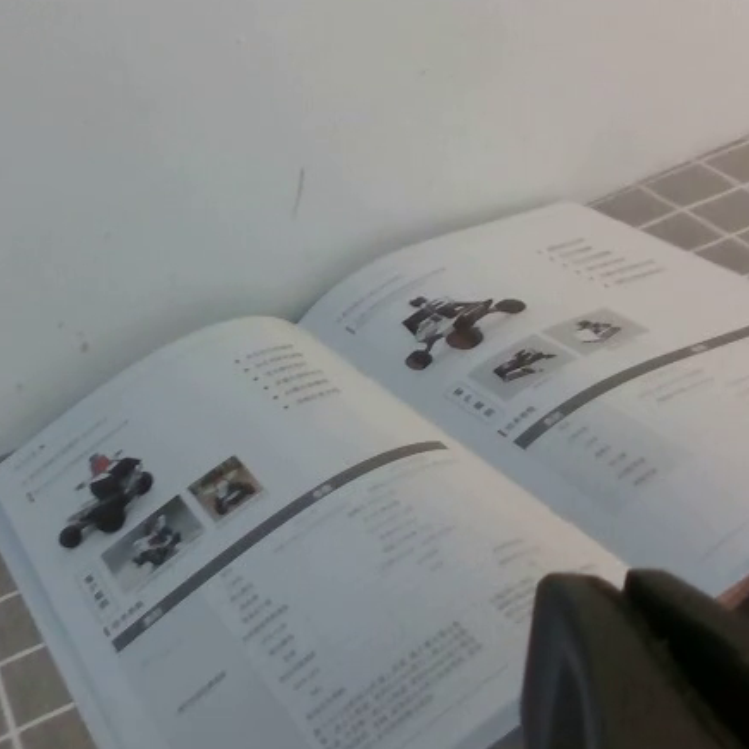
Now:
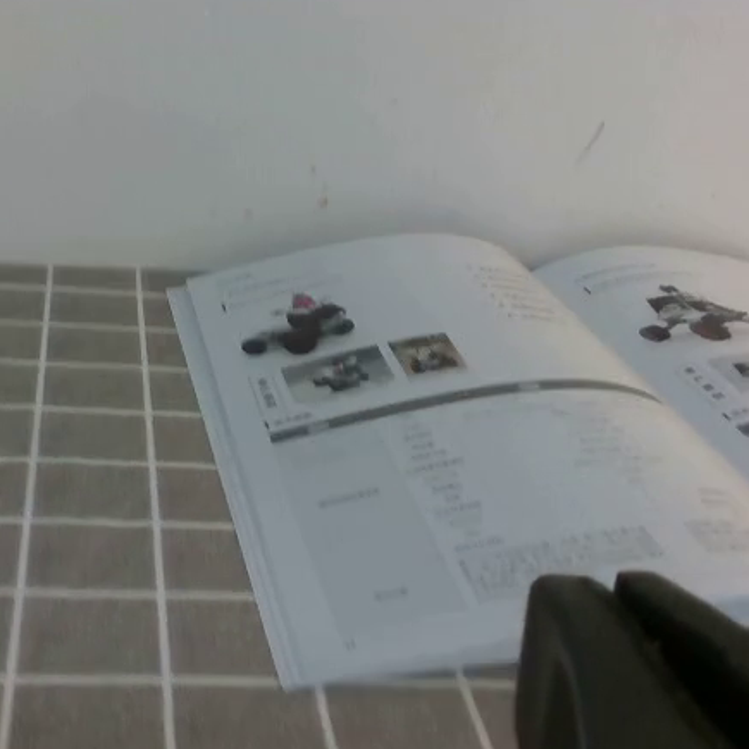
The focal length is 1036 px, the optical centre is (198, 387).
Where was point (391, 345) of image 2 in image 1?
[191, 489]
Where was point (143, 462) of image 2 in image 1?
[5, 734]
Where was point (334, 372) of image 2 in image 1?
[150, 542]
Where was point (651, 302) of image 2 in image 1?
[407, 324]
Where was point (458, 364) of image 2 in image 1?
[255, 489]
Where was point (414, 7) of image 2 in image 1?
[76, 163]
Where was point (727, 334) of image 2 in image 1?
[479, 336]
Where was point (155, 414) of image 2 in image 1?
[1, 664]
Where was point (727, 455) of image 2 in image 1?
[515, 477]
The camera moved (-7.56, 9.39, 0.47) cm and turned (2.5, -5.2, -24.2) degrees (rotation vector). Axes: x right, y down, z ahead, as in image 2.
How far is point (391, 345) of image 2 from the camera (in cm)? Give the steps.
Same point in image 1: (191, 489)
Lens distortion: small
Corrected for the turn = (191, 489) rotated by (-2.5, 5.2, 24.2) degrees = (232, 541)
Disparity in y = 541 − 345 = 196 px
Pixels from centre = 541 − 387 = 154 px
Depth = (focal length × move down − pixels from centre × move ahead) / disparity = (1036 × 9.39 − 154 × 0.47) / 196 = (9728.04 − 72.38) / 196 = 9655.66 / 196 = 49.3 cm
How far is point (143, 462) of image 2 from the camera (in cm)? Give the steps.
Same point in image 1: (5, 734)
Lens distortion: small
Corrected for the turn = (5, 734) rotated by (-2.5, 5.2, 24.2) degrees = (-37, 686)
Disparity in y = 686 − 462 = 224 px
Pixels from centre = 686 − 387 = 299 px
Depth = (focal length × move down − pixels from centre × move ahead) / disparity = (1036 × 9.39 − 299 × 0.47) / 224 = (9728.04 − 140.53) / 224 = 9587.51 / 224 = 42.8 cm
